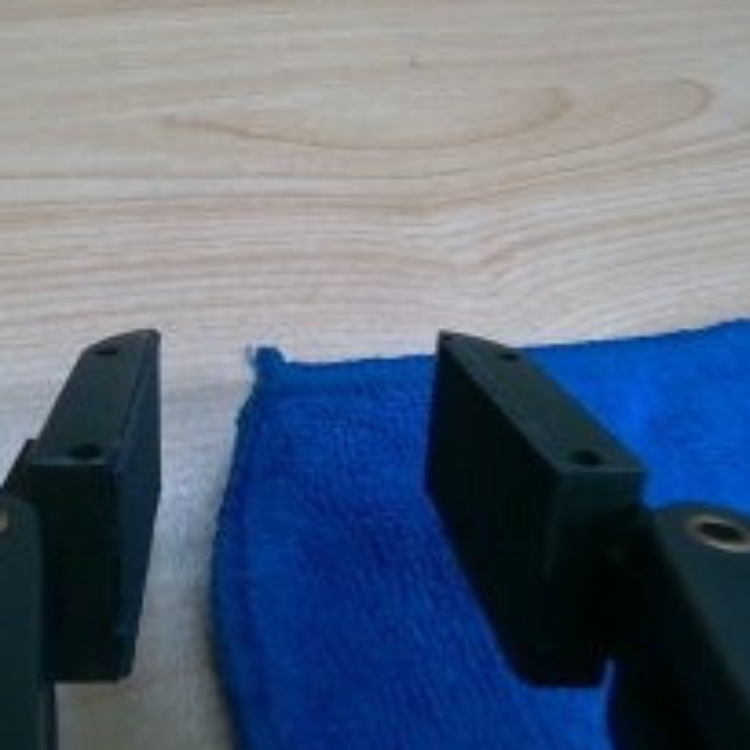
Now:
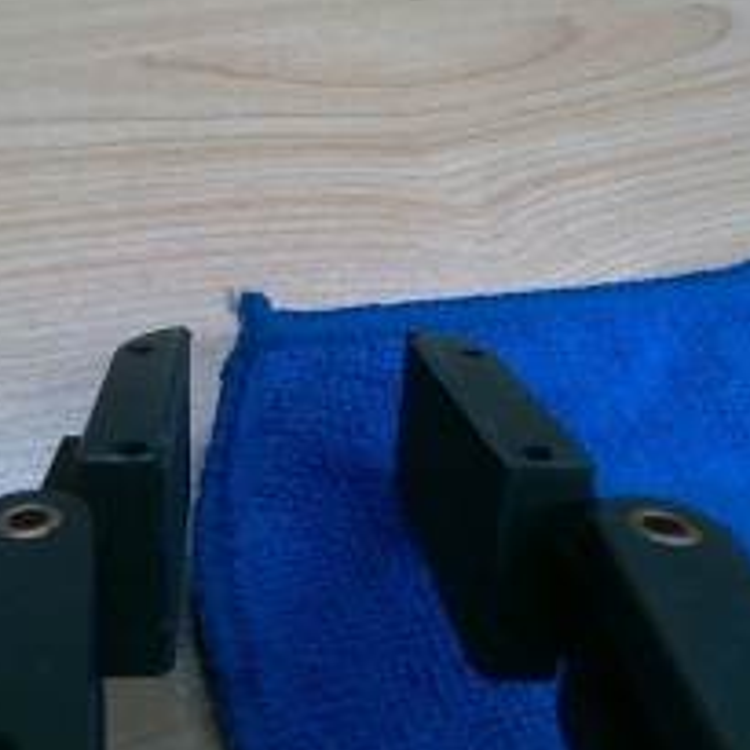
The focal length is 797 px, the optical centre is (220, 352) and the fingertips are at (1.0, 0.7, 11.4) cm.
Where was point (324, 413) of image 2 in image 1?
[331, 456]
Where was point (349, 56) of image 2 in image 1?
[356, 121]
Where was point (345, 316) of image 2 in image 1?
[351, 368]
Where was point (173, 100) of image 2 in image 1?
[194, 159]
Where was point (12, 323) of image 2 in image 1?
[43, 365]
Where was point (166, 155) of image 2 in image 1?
[187, 210]
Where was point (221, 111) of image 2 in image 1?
[238, 170]
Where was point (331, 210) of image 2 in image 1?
[339, 265]
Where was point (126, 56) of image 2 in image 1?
[150, 116]
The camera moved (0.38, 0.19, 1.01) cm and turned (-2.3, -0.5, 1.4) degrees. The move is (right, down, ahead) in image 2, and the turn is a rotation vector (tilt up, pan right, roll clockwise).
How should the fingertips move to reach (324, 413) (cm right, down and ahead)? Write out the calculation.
In image 1: (331, 456)
Lens distortion: small
Corrected for the turn = (331, 456) rotated by (2.3, 0.5, -1.4) degrees = (340, 421)
Shift in x = 340 - 324 = 16 px
Pixels from centre = 340 - 220 = 120 px
Depth = (focal length * move right - pixels from centre * move ahead) / shift = (797 * 0.38 - 120 * 1.01) / 16 = (302.86 - 121.2) / 16 = 181.66 / 16 = 11.4 cm
Right of the camera = (x - centre x) * depth / focal length = (324 - 220) * 11.4 / 797 = 1.5 cm
Down from the camera = (y - centre y) * depth / focal length = (413 - 352) * 11.4 / 797 = 0.9 cm
From the fingertips = (right, down, depth) - fingertips = (1.5, 0.9, 11.4) - (1.0, 0.7, 11.4) = (0.5, 0.2, 0.0) cm
If I closed now, would that point be between the fingertips? yes
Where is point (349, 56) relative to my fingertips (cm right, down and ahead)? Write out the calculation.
In image 1: (356, 121)
Lens distortion: small
Corrected for the turn = (356, 121) rotated by (2.3, 0.5, -1.4) degrees = (359, 82)
Shift in y = 82 - 56 = 26 px
Pixels from centre = 82 - 352 = -270 px
Depth = (focal length * move down - pixels from centre * move ahead) / shift = (797 * 0.19 - (-270) * 1.01) / 26 = (151.43 - (-272.7)) / 26 = 424.13 / 26 = 16.3 cm
Right of the camera = (x - centre x) * depth / focal length = (349 - 220) * 16.3 / 797 = 2.6 cm
Down from the camera = (y - centre y) * depth / focal length = (56 - 352) * 16.3 / 797 = -6.1 cm
From the fingertips = (right, down, depth) - fingertips = (2.6, -6.1, 16.3) - (1.0, 0.7, 11.4) = (1.6, -6.8, 4.9) cm
If I closed now, would that point be between the fingertips? no
